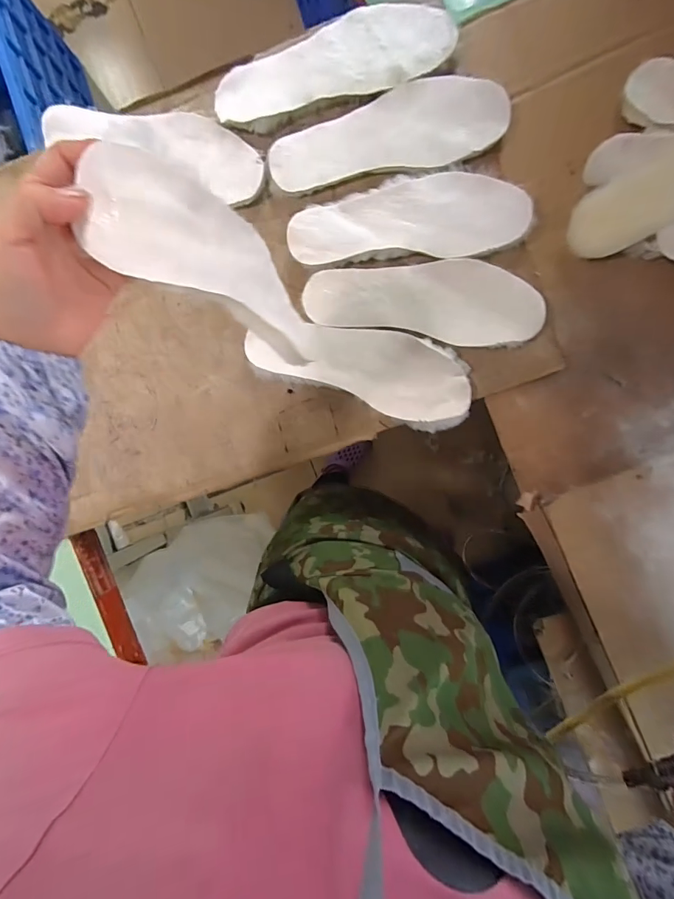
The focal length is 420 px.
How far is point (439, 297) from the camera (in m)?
0.482
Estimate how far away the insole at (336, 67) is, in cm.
47.8
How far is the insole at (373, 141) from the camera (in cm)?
48.3
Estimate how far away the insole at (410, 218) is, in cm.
48.1
